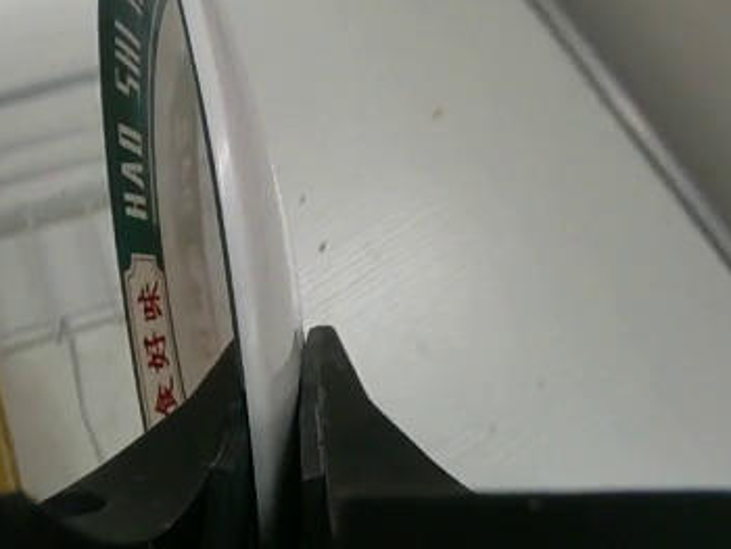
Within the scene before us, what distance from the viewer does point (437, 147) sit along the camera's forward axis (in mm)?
487

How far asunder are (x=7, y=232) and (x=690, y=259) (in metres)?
0.388

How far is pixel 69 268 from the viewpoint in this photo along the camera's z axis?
43.4cm

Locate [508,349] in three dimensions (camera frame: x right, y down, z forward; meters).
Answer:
(0.078, 0.041, 0.462)

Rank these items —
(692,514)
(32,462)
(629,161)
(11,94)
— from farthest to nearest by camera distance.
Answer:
1. (629,161)
2. (11,94)
3. (32,462)
4. (692,514)

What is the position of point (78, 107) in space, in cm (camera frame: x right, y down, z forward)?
(-16.4, -9.5, 45.7)

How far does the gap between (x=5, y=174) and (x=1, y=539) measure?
45.3cm

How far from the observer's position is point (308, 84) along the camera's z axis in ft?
1.590

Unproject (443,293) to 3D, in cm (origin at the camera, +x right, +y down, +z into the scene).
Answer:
(4.3, 1.0, 46.5)

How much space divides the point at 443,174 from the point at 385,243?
56 mm

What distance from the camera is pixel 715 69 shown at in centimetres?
49.9

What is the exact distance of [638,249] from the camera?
491 millimetres

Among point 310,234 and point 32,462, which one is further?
point 310,234

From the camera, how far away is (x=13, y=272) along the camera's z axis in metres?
0.428

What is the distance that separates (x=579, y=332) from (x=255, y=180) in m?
0.384

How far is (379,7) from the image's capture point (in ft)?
1.659

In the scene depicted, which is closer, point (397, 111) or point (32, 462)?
point (32, 462)

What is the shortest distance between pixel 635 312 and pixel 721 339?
52 millimetres

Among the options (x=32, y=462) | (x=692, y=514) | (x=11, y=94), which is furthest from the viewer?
(x=11, y=94)

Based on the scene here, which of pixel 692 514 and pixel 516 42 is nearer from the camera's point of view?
pixel 692 514

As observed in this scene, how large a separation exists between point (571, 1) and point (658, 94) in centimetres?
8.5

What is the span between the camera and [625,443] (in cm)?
46.0

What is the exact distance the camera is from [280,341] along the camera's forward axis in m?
0.113
